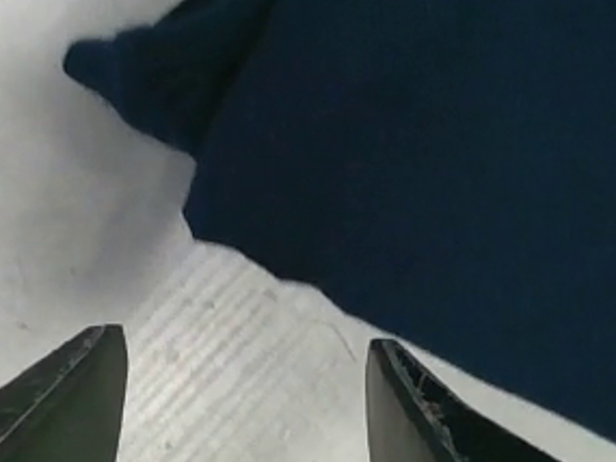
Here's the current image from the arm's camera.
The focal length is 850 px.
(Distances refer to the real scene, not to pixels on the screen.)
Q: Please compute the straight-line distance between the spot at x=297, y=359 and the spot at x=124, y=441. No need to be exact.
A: Roughly 5 cm
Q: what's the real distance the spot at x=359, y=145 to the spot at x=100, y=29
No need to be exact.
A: Roughly 7 cm
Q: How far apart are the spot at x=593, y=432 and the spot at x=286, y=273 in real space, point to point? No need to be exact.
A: Roughly 12 cm
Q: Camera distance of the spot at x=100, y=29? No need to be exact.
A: Roughly 20 cm
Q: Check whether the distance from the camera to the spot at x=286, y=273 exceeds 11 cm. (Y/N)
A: Y
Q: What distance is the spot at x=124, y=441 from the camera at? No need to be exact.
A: Roughly 22 cm
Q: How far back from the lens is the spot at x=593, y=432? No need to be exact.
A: Roughly 27 cm
